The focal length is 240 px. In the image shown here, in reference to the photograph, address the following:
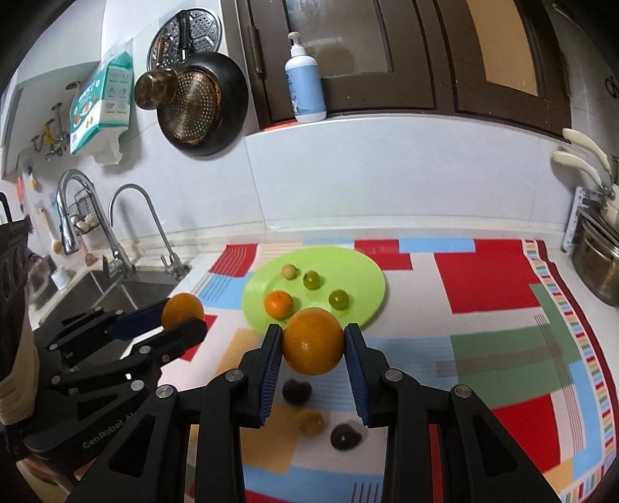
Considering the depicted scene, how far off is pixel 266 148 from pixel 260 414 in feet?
1.423

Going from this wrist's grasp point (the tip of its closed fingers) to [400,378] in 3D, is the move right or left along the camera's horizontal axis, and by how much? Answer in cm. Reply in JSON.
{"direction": "right", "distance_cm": 2.9}

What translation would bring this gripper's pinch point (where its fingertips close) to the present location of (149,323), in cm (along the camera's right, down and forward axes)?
(-11.8, 0.4, 0.8)

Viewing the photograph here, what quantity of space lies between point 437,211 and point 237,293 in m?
0.399

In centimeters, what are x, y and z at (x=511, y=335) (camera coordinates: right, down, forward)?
(26.6, 9.3, 22.7)

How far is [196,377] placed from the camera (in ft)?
0.867

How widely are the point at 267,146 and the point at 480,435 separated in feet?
1.528

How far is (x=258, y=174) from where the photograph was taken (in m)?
0.434

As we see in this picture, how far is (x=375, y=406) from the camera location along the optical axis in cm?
6.4

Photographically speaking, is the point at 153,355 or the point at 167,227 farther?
the point at 167,227

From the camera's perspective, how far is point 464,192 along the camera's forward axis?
363mm

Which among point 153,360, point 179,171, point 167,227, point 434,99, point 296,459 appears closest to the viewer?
point 153,360

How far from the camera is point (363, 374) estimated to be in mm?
78

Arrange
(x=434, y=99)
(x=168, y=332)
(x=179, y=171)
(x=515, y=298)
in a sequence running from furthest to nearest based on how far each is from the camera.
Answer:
(x=179, y=171), (x=434, y=99), (x=515, y=298), (x=168, y=332)

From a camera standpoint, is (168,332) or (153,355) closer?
(153,355)

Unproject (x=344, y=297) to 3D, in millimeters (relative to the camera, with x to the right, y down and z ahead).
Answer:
(42, 42, 318)

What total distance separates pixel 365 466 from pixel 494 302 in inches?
11.30

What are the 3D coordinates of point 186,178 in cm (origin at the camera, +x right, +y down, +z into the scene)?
(-29.1, -20.3, 46.6)

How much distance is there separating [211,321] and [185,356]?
7.5 cm

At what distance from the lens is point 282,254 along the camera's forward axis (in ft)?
1.550

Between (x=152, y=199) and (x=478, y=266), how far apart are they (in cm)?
76.8

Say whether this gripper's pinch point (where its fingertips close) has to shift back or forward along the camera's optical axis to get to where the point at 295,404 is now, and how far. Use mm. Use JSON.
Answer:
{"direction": "forward", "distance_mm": 95}

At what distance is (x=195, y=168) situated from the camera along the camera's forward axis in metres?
0.449

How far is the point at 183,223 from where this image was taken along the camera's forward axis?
1.798 feet

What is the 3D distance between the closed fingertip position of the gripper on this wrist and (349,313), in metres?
0.191

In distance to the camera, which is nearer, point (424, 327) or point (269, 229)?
point (424, 327)

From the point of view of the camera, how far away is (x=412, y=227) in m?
0.416
